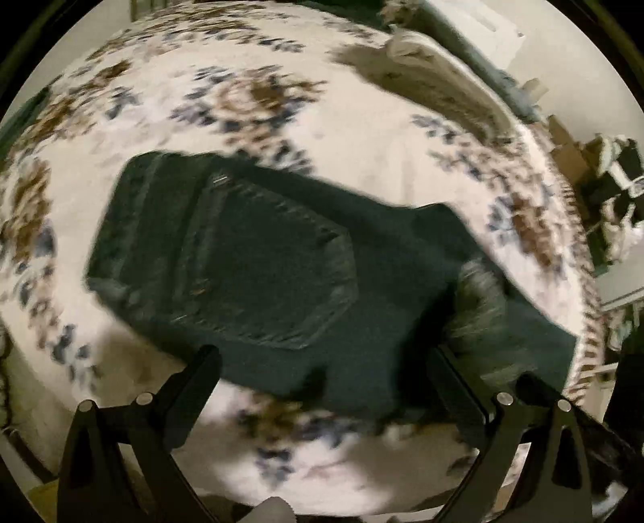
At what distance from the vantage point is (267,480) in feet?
0.44

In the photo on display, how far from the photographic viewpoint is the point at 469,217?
25.8 cm

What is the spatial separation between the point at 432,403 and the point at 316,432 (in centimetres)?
9.9

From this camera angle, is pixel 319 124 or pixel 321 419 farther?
pixel 319 124

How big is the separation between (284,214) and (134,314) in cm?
14.1

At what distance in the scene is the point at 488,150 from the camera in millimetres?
329

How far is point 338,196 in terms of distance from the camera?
0.643ft

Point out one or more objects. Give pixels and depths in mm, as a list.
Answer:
- back pocket (281, 277): 172 mm
- dark green pants (257, 257): 171 mm
- cream bedspread (362, 128): 255 mm

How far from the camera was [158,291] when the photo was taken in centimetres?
14.9

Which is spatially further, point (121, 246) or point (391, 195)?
point (391, 195)

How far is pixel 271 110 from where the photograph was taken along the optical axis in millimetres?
242

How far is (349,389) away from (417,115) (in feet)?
1.20

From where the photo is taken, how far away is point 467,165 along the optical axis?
29.1cm

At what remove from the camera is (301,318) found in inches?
6.64

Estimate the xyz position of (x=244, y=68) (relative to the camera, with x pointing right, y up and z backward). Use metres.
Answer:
(-0.119, 0.298, -0.253)

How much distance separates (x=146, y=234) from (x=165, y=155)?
3.28 inches

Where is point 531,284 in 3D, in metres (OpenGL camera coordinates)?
(0.291, -0.016, -0.261)
